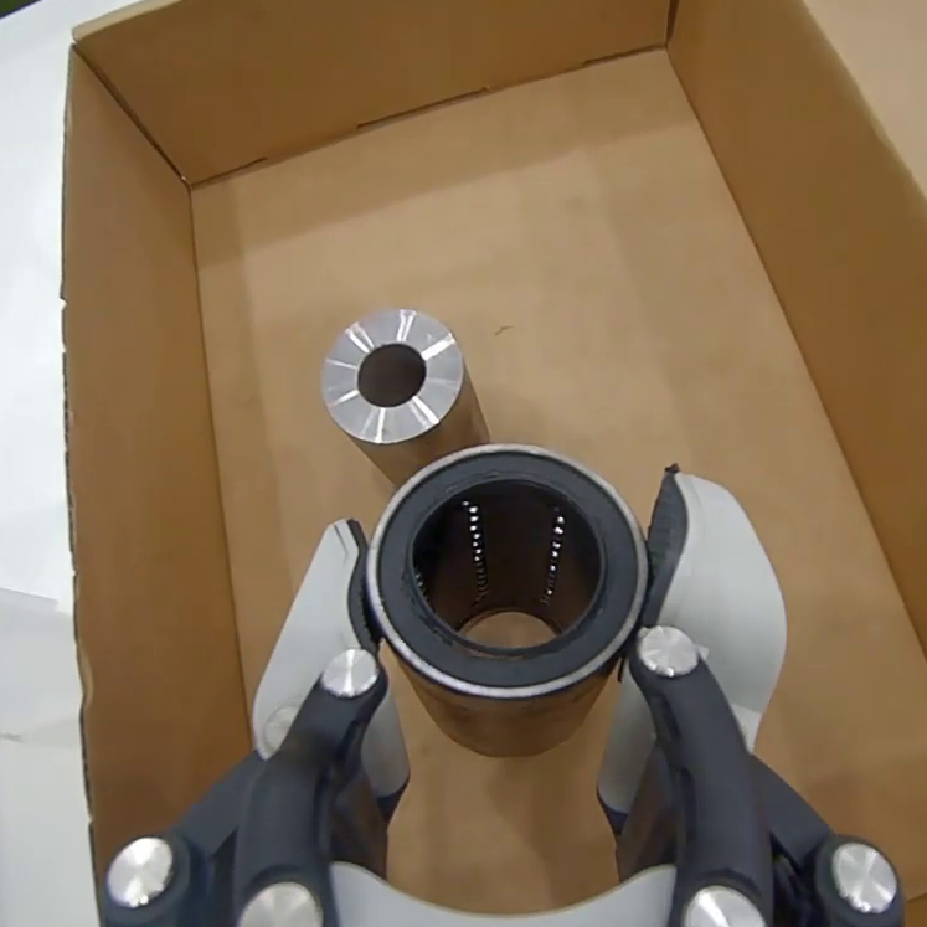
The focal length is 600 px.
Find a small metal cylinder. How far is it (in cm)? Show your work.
Position in the image: (397, 389)
Edge pixels: (337, 421), (463, 361)
Size in the image = √((463 − 337)² + (421 − 361)²) = 140 px
Physical size ≈ 3.5 cm
Distance = focal length × physical size ÷ size in the image = 600 × 3.5 ÷ 140 = 15.0 cm
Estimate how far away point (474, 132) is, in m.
0.23
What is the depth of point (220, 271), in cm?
22.2
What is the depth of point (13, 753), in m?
0.19
